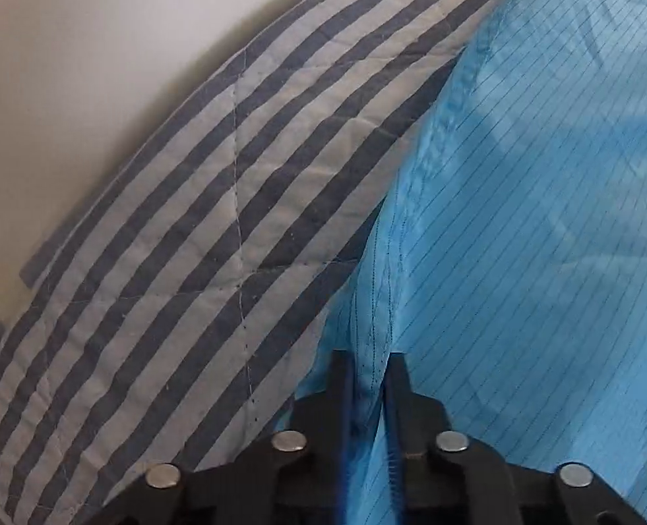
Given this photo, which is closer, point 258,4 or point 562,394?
point 562,394

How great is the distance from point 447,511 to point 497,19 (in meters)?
0.204

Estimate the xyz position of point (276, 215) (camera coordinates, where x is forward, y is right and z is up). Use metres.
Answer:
(0.164, -0.019, 0.019)

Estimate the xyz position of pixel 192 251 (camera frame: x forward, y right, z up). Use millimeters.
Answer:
(163, -54, 4)

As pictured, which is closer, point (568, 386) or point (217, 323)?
point (568, 386)

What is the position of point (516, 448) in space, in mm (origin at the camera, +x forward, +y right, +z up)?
(104, 57, -57)

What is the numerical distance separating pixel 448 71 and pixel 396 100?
0.102 ft

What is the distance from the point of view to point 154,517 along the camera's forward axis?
5.4 centimetres

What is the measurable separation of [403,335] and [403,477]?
0.208 ft

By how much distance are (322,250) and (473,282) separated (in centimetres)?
5.9

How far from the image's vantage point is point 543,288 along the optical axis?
0.121 metres

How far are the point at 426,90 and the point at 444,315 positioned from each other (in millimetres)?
105

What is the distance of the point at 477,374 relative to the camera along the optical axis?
0.118 metres

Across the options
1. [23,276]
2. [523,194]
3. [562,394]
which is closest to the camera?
[562,394]

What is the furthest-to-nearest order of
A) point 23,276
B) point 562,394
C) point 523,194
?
point 23,276 → point 523,194 → point 562,394

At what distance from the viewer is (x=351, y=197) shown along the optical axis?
0.162 meters

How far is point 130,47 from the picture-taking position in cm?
18.9

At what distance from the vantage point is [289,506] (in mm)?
63

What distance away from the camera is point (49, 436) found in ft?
0.490

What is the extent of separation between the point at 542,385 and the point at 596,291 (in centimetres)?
3.7

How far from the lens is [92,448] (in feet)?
0.482

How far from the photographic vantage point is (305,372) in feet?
0.478

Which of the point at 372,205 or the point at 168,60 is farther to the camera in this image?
the point at 168,60
